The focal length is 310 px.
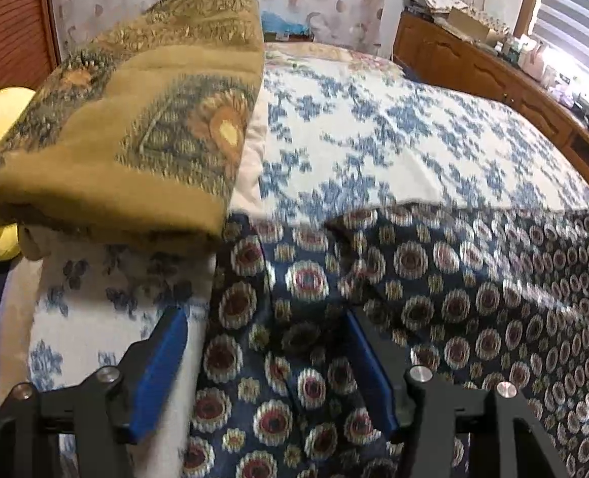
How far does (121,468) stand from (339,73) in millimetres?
407

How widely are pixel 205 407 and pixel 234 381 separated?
1.5 cm

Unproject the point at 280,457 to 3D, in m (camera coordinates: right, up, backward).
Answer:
(-0.003, -0.076, -0.088)

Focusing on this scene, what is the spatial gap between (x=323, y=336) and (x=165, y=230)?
0.244 ft

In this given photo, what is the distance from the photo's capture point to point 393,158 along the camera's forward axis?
24.1cm

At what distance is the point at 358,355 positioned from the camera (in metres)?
0.093

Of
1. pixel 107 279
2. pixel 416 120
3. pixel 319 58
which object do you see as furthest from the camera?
pixel 319 58

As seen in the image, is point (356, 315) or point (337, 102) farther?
point (337, 102)

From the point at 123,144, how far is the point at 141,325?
0.081 m

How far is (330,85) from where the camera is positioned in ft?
1.040

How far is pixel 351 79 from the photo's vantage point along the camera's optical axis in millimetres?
340

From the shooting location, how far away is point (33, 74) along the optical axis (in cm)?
60.4

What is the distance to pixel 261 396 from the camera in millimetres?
98

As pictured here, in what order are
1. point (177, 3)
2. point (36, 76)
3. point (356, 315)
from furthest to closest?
point (36, 76) → point (177, 3) → point (356, 315)

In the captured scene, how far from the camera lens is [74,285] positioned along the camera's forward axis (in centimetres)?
12.6

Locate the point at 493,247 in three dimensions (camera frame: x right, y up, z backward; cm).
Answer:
(12.1, -0.6, -16.0)

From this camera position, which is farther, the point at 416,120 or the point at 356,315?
the point at 416,120

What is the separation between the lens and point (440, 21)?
147.9 centimetres

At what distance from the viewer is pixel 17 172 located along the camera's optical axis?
0.094 meters

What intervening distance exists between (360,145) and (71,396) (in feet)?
0.816

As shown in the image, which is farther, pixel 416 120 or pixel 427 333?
pixel 416 120

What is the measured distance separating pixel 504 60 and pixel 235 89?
1.950 meters

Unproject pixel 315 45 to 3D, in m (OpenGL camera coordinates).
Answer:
(0.120, 0.925, -1.281)
